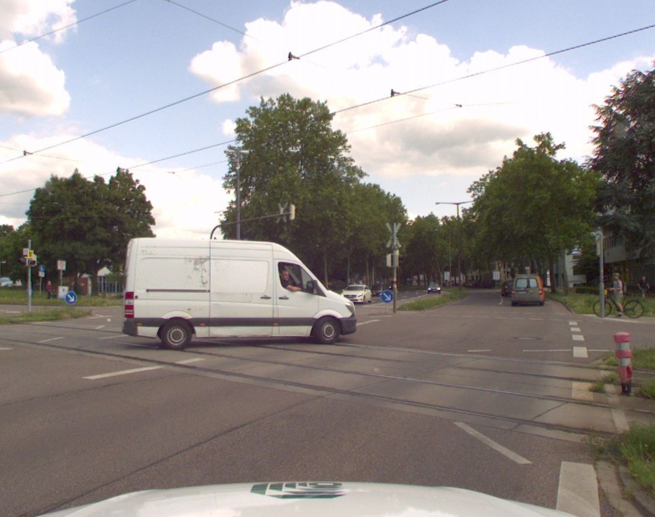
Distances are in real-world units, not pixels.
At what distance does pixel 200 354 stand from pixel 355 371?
373 centimetres

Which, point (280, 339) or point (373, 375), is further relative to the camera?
point (280, 339)

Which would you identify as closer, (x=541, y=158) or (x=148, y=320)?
(x=148, y=320)

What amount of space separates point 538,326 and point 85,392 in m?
15.1

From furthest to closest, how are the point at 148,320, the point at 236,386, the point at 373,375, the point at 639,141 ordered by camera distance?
the point at 639,141 → the point at 148,320 → the point at 373,375 → the point at 236,386

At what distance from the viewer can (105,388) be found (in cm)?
770

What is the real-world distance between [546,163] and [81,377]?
3985 centimetres

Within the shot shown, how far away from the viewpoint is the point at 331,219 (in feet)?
150

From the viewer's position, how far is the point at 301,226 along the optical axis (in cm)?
5219

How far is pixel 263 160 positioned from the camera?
4795cm

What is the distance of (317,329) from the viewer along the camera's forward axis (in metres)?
13.7

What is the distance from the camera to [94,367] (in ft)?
31.7

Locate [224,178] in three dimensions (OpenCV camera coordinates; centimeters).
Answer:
(-1013, -754, 5305)

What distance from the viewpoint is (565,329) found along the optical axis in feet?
57.7

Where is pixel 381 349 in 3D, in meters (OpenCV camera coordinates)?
(1.15, 2.03, 12.68)

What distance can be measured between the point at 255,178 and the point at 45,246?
2025cm

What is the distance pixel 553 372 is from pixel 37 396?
7.91 metres

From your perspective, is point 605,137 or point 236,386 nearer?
point 236,386

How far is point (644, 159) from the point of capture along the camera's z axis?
4439 cm

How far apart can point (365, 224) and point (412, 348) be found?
49.3 metres

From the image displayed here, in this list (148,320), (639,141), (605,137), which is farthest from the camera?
(605,137)

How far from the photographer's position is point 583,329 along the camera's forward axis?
17.5 m

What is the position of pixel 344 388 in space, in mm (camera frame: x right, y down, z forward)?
(196, 1838, 8003)
